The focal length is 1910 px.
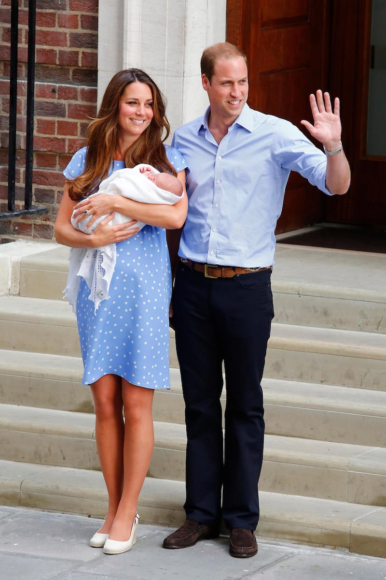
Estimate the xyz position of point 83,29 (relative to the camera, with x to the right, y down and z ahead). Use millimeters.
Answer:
(-660, -1570, 11517)

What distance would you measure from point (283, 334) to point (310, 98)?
291 centimetres

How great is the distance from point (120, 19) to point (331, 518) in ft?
14.4

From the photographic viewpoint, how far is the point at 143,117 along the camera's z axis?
23.5 ft

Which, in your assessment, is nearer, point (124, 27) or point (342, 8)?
point (124, 27)

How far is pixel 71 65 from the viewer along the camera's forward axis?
11647 millimetres

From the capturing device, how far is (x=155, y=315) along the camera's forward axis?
7.27m

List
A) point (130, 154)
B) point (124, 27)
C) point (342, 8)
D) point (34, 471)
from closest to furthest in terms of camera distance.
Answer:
point (130, 154) → point (34, 471) → point (124, 27) → point (342, 8)

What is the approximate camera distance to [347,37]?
13944 millimetres

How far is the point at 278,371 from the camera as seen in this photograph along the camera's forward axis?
939 centimetres

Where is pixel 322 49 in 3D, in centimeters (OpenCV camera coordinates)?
(93, -173, 1375)

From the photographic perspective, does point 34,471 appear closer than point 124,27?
Yes

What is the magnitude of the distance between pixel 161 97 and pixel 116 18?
3890 millimetres

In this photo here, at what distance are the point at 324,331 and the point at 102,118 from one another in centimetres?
274

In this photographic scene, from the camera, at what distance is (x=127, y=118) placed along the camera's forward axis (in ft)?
23.5

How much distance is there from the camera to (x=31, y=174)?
11.5 metres

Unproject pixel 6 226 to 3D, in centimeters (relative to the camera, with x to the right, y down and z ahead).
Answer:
(-120, -41, 1226)

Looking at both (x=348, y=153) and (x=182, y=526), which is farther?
(x=348, y=153)

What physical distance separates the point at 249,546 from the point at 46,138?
16.2 ft

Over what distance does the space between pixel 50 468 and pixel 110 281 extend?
2015 mm

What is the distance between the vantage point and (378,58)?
14.1 meters

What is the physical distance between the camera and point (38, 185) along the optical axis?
12.0m

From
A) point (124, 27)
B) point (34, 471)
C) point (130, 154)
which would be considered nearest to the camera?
point (130, 154)
